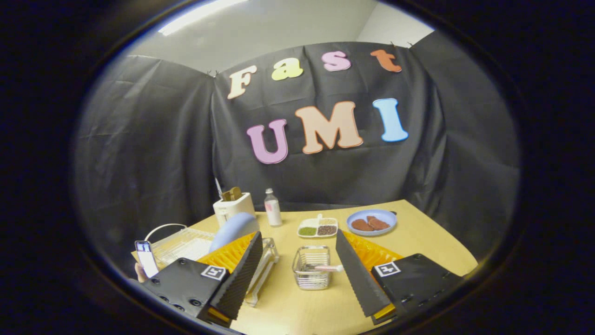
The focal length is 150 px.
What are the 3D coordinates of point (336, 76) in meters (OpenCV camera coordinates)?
(0.226, -0.731, 0.792)

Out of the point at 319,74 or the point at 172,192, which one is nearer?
the point at 172,192

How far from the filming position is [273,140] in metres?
0.948

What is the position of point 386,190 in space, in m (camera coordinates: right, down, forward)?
(0.486, 0.114, 0.783)

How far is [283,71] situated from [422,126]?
40.10 inches

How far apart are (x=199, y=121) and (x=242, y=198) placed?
0.767 m

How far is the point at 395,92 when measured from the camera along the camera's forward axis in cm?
69.2

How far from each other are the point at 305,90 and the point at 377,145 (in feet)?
1.985

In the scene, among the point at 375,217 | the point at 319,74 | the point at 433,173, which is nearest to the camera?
the point at 375,217

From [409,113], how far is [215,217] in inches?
54.88

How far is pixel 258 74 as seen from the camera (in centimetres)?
90.8

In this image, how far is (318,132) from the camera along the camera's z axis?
2.872 ft

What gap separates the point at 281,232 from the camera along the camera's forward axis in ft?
1.916

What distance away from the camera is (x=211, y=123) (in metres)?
0.970

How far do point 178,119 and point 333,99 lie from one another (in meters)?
1.026

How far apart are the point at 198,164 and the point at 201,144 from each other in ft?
0.539

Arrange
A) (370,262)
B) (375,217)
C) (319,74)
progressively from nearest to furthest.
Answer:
(370,262), (375,217), (319,74)

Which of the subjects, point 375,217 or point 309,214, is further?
point 309,214

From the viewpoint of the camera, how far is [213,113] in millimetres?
951

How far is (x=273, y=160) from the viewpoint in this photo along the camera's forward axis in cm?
96.3

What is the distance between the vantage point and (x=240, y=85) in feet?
3.092

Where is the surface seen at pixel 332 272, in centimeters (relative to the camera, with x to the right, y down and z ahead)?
(7.7, 29.1, 30.4)

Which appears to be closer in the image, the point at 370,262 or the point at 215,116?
the point at 370,262
